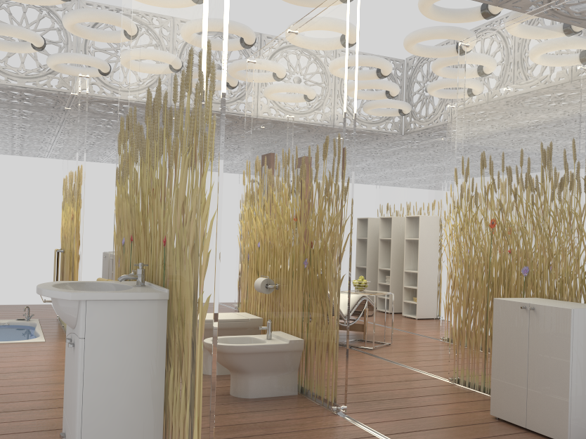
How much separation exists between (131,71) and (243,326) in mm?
2200

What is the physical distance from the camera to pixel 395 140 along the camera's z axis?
10.5m

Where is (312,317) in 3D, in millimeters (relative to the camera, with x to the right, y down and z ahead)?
(126, 637, 4046)

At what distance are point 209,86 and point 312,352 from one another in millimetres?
2369

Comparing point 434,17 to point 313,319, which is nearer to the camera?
point 313,319

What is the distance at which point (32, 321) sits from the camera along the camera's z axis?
288 inches

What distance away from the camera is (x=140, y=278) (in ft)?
8.48

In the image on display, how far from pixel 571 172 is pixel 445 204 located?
3088 mm

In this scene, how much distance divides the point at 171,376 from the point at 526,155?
2.87 meters

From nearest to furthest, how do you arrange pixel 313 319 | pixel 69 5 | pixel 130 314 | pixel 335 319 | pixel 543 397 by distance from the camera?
pixel 130 314 → pixel 543 397 → pixel 335 319 → pixel 313 319 → pixel 69 5

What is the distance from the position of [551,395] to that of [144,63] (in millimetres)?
2722

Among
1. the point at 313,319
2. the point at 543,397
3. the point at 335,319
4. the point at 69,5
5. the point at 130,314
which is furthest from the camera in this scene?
the point at 69,5

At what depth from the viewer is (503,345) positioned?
12.1ft

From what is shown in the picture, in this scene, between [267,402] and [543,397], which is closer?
[543,397]

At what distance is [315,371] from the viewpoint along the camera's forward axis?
3973 millimetres

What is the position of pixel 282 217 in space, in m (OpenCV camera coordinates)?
(-0.07, -0.01, 4.57)

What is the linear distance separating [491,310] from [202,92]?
9.82 feet

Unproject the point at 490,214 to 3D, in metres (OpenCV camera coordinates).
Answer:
(1.39, -0.03, 4.36)

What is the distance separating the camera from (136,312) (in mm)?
2310

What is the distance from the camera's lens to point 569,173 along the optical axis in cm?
375

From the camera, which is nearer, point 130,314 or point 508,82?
point 130,314

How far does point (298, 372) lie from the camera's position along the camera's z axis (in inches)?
165

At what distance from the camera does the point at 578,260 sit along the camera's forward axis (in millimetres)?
3650
